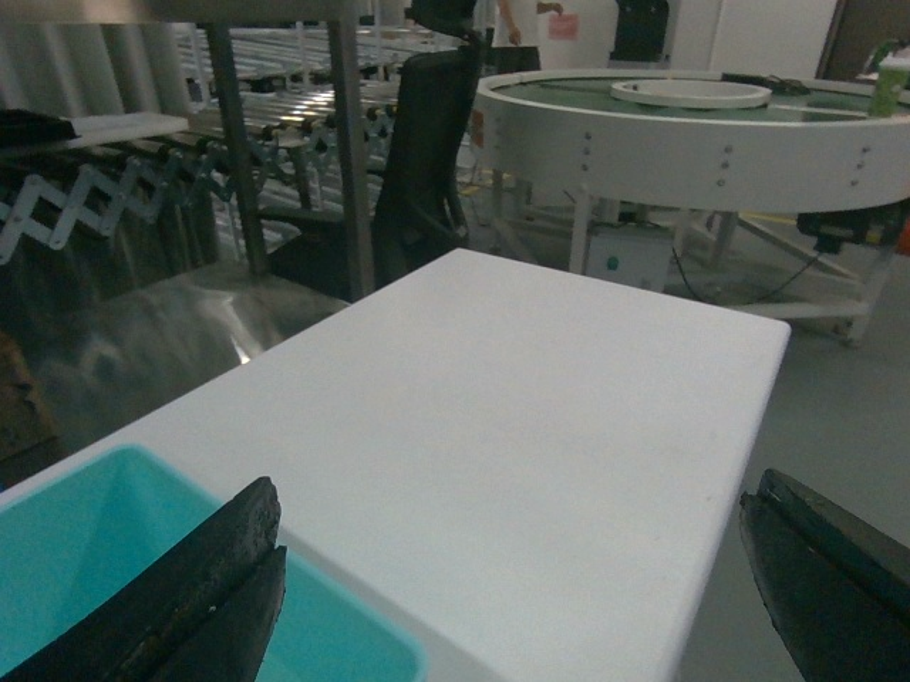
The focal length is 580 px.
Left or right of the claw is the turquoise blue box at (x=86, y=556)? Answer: left
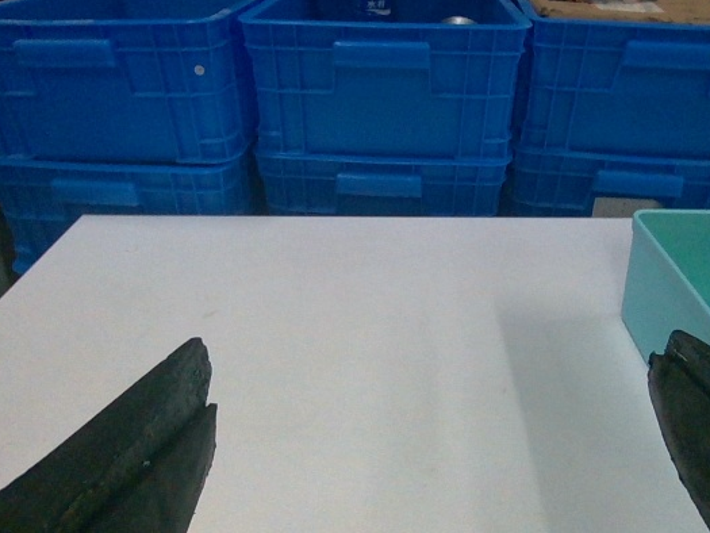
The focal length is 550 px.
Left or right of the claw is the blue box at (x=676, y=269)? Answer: right
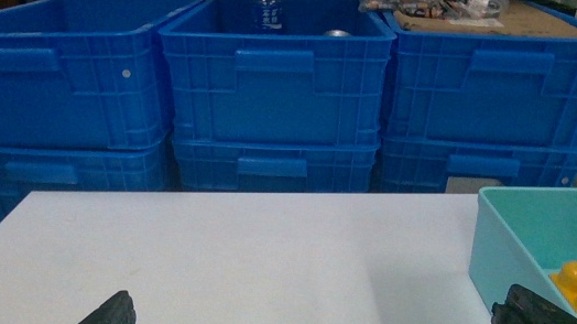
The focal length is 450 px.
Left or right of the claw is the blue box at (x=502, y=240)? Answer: right
